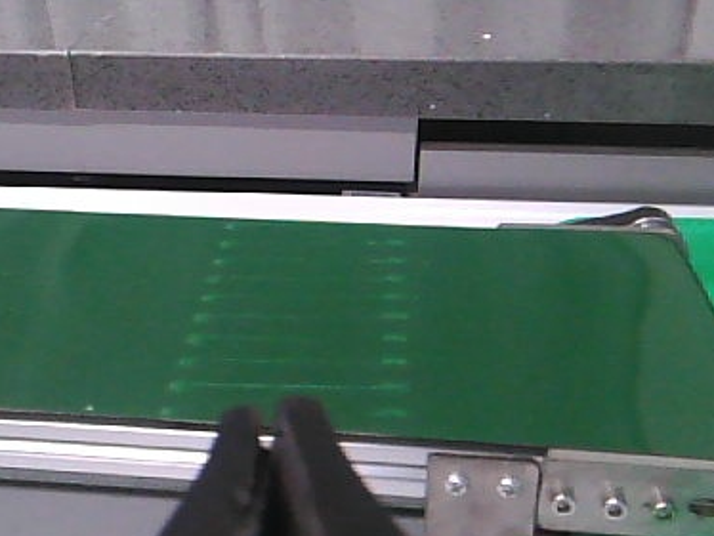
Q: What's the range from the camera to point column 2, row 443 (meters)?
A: 0.308
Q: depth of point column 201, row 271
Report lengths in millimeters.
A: 391
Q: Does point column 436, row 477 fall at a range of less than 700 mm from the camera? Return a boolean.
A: true
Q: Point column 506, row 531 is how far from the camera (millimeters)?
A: 309
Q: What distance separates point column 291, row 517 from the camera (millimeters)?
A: 89
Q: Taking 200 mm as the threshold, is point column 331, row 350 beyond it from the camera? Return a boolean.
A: true
